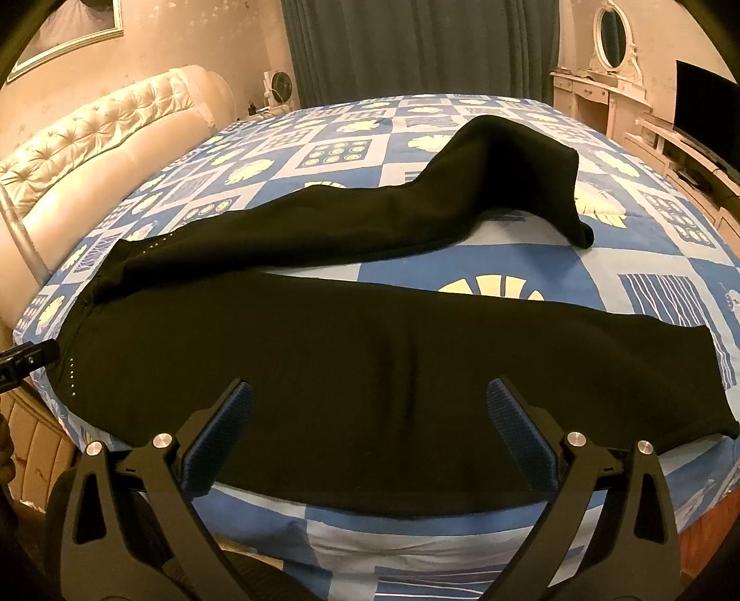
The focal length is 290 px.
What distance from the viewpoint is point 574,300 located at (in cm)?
19.8

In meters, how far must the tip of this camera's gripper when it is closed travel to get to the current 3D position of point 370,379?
0.05

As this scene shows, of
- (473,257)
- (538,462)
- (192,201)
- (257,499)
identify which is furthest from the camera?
(192,201)

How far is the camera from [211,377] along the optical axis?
0.19m

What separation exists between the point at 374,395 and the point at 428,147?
1.659 feet

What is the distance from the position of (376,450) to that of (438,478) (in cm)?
3.9

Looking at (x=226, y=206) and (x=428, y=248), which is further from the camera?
(x=226, y=206)

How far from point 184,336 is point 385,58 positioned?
299.5 centimetres

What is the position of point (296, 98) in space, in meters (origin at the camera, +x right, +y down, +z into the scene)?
(-0.787, -2.115, 2.404)

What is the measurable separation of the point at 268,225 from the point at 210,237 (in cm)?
7.3

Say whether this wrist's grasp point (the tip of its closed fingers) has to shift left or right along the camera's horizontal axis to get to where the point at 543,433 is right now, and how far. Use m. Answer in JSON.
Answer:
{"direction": "right", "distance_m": 0.053}

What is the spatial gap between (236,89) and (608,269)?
8.629 feet

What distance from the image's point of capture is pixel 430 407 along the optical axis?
0.16 m

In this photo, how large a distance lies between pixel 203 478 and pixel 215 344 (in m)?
0.17

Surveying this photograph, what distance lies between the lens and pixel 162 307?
0.26m

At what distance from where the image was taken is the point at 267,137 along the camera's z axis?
0.90m

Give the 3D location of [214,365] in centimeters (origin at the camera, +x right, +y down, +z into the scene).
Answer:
(-12.5, 5.5, 19.8)

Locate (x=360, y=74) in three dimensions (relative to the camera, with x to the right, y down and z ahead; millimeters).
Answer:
(-106, -2222, 2186)

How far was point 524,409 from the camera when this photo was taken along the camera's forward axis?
83mm

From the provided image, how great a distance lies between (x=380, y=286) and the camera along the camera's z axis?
0.24 meters

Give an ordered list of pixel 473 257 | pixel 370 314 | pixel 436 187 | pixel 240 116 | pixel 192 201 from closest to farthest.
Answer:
pixel 370 314, pixel 473 257, pixel 436 187, pixel 192 201, pixel 240 116

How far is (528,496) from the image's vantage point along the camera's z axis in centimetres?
10.8

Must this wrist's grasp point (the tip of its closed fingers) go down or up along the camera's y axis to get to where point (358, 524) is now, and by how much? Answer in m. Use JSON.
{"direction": "down", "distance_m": 0.086}

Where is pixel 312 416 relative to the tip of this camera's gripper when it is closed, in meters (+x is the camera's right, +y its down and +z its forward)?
(-0.038, 0.038, 0.035)

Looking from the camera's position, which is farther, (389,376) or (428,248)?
(428,248)

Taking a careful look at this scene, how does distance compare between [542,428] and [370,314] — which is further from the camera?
[370,314]

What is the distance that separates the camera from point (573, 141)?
52.7cm
